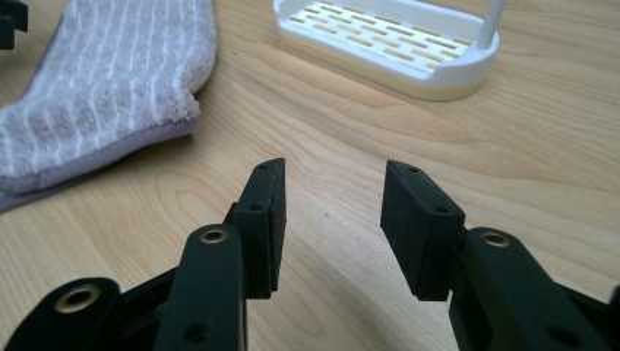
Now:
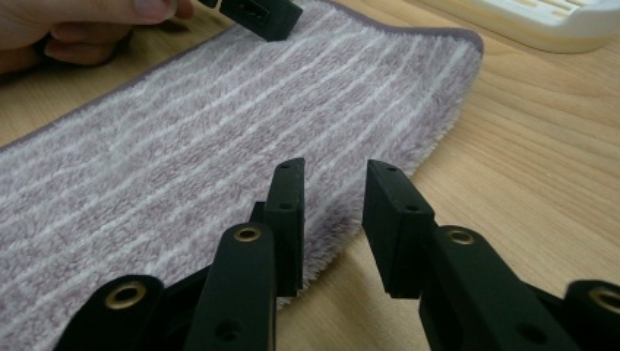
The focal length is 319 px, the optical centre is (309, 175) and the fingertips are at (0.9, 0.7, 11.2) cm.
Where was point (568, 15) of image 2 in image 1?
[435, 69]
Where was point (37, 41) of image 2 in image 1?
out of view
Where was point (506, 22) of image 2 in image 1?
[389, 77]
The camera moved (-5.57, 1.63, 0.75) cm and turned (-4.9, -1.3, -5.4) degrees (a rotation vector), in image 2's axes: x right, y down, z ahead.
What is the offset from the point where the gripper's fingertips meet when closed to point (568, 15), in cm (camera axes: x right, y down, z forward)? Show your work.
Match in image 1: (435, 69)
Lens distortion: small
With the camera's turn undone = (435, 69) rotated by (4.9, 1.3, 5.4) degrees = (459, 50)
Shift in x = 459 − 568 = -109 px
Pixels from centre = 459 − 309 = 150 px
Depth = (focal length × move right − pixels from centre × move ahead) ÷ shift = (319 × (-5.57) − 150 × 0.75) ÷ (-109) = (-1776.83 − 112.5) ÷ (-109) = -1889.33 ÷ (-109) = 17.3 cm
Right of the camera ≈ 14.2 cm
Down from the camera ≈ -8.8 cm
From the fingertips = (right, down, depth) − fingertips = (14.2, -8.8, 17.3) − (0.9, 0.7, 11.2) = (13.3, -9.5, 6.1) cm
Would the fingertips close on that exact spot? no
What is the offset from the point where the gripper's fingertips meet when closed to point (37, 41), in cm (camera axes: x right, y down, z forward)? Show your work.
Match in image 1: out of view, so can't triangulate
Depth ≈ 18.6 cm
Right of the camera ≈ -16.0 cm
Down from the camera ≈ -7.9 cm
From the fingertips = (right, down, depth) − fingertips = (-16.0, -7.9, 18.6) − (0.9, 0.7, 11.2) = (-16.9, -8.6, 7.4) cm
Would the fingertips close on that exact spot? no
